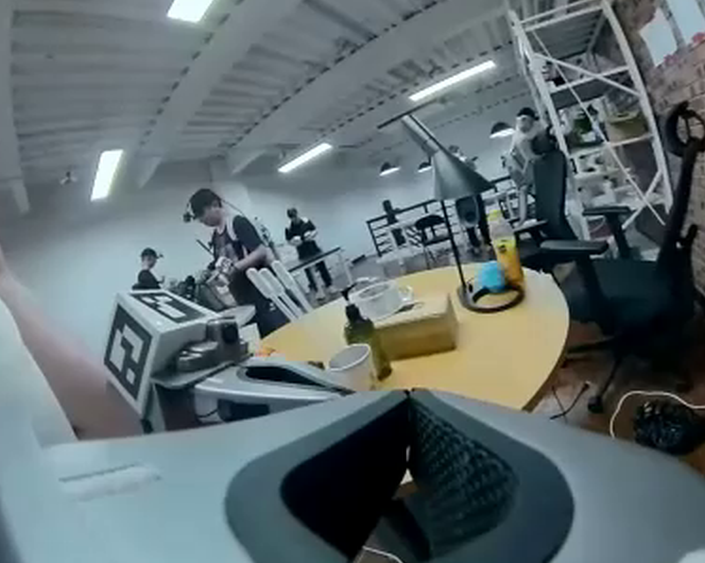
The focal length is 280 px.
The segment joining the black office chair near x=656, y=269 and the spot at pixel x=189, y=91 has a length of 12.5 feet.
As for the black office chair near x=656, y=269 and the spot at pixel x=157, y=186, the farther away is the spot at pixel x=157, y=186.
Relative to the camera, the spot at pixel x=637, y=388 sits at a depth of 2.7 feet.
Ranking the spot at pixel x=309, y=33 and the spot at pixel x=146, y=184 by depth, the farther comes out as the spot at pixel x=146, y=184.
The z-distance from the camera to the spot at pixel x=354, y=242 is 16.6 feet.
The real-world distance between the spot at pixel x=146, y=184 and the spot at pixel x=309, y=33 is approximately 11.7 feet.
